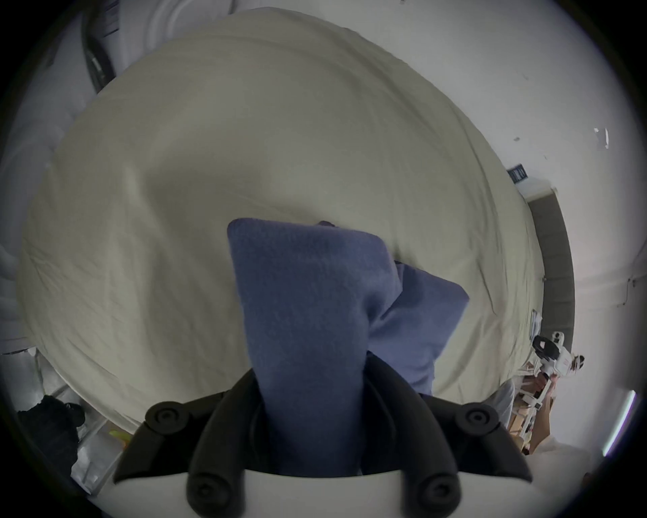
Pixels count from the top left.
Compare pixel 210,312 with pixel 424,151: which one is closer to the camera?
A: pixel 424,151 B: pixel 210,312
B
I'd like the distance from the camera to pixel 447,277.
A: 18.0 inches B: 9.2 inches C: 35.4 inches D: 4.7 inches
B
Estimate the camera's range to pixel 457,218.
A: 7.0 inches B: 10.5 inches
B
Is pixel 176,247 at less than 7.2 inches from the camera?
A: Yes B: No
A
